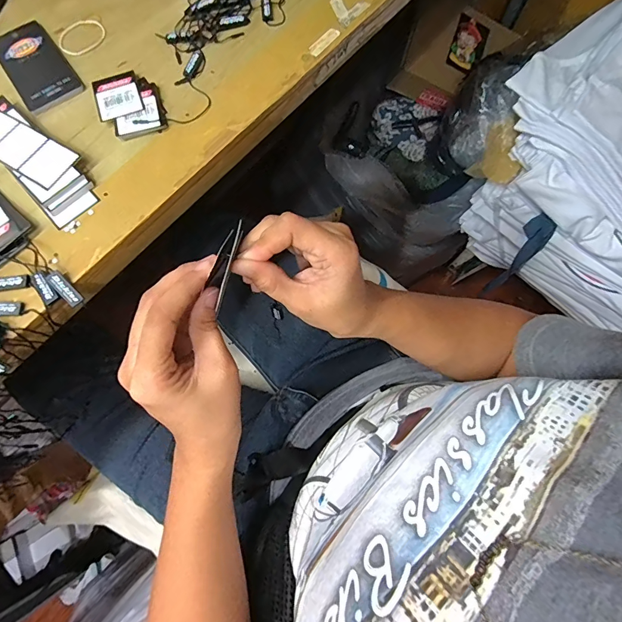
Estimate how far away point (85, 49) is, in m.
0.360
